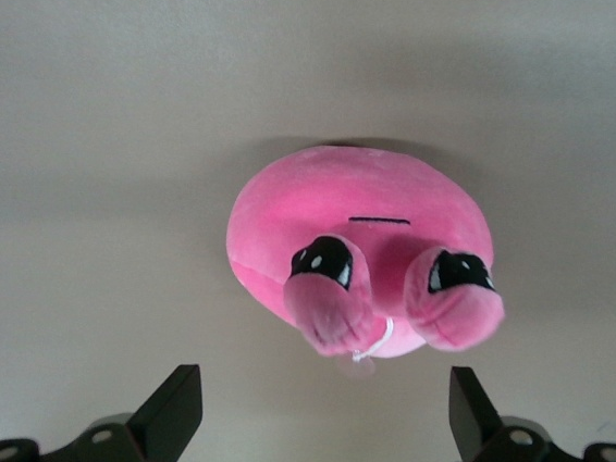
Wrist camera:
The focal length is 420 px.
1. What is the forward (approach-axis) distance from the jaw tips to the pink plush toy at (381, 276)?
around 7.7 cm
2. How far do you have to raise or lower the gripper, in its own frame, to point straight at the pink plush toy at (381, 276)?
up 3.0 cm
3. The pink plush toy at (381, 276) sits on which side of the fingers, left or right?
right
